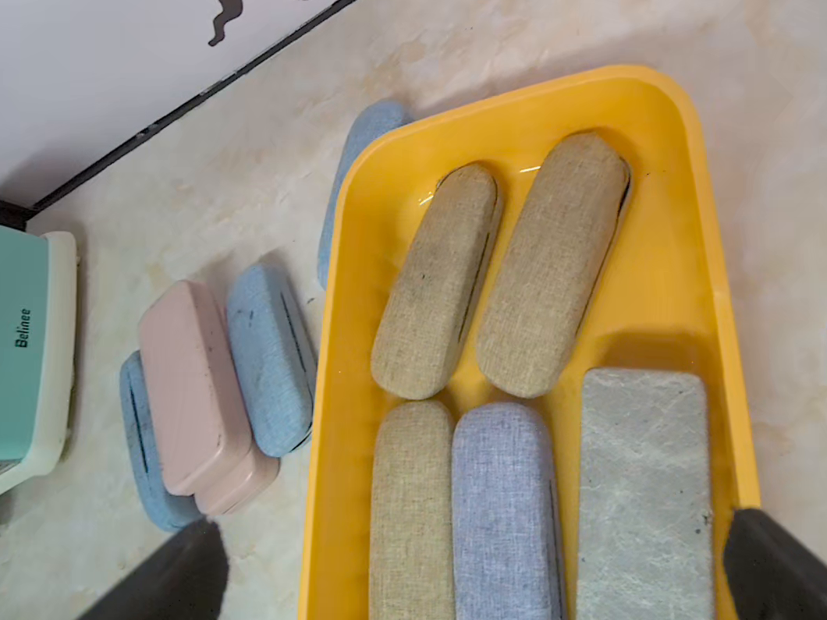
Query: In the left-right direction, how far is the pink case at [216, 465] from the fingers?
Result: left: 7.9 inches
Query: In a straight line, how far is the blue case at [273, 358] from the fingertips?
Result: 14.8 inches
Query: Should the hand be moved left or right to match up with the yellow tub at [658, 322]?
Result: right
Query: How far forward must the end effector still travel before its fingertips come level with the pink case at [216, 465]?
Result: 8.8 inches
